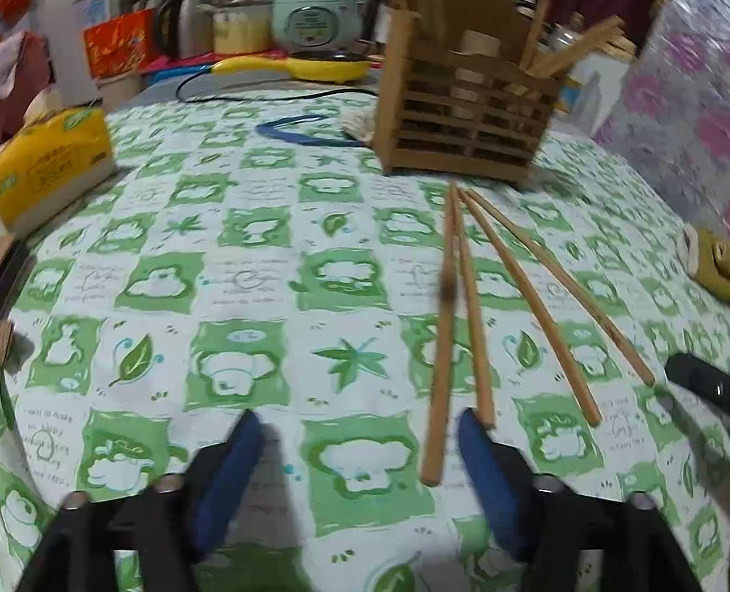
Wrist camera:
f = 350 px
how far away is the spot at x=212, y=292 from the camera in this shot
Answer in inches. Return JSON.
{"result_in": 6.3}
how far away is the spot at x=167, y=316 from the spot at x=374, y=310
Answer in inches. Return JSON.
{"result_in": 3.9}
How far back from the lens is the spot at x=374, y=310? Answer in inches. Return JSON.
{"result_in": 6.6}
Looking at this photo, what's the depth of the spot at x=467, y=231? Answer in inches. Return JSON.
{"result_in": 9.1}
